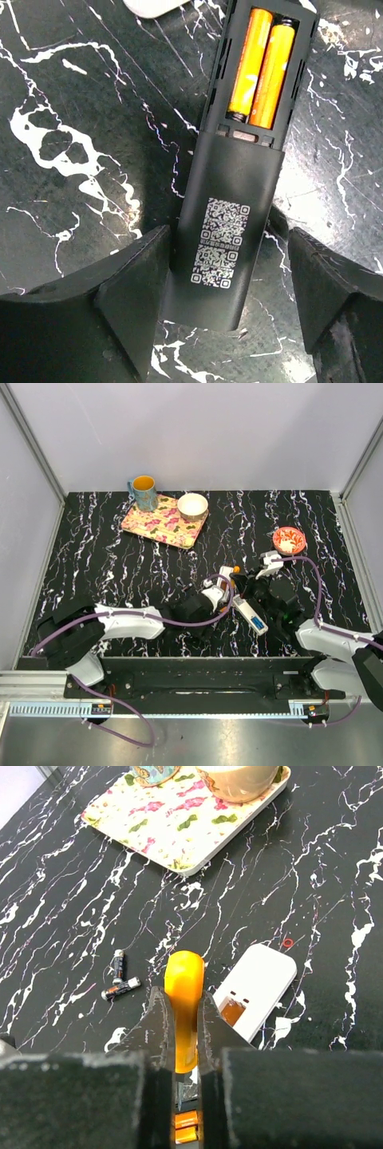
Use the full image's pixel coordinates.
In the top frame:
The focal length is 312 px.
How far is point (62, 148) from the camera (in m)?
0.141
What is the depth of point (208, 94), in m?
0.130
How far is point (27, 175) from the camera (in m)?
0.142
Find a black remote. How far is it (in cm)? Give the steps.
Position in the image: (231, 192)
Endpoints: (194, 152), (279, 172)
Apparent size = √((279 − 194)² + (172 − 152)²) = 87 px
True size ≈ 3.7 cm
Depth = focal length × true size ÷ apparent size = 312 × 3.7 ÷ 87 = 13.3 cm
